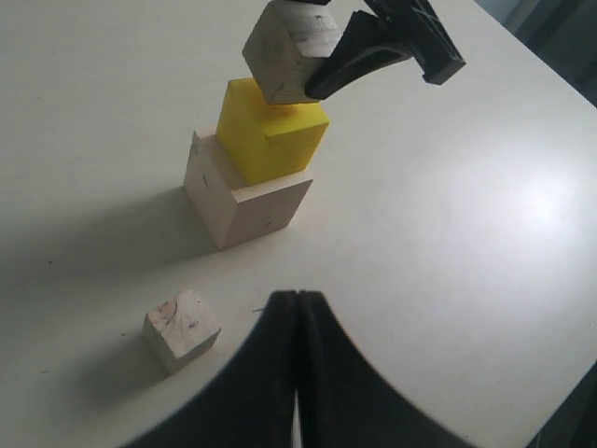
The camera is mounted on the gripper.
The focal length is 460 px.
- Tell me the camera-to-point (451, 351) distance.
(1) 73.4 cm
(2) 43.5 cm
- 2
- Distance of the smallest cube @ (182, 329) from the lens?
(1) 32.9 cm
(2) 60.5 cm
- 1
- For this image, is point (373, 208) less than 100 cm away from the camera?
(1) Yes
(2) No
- 1
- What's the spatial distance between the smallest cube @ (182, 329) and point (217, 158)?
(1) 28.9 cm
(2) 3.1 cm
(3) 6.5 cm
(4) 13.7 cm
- 4
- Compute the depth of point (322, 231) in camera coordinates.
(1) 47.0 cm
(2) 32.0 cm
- 1
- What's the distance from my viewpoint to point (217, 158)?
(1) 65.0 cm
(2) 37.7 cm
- 2
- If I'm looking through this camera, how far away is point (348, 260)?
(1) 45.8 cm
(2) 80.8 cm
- 1
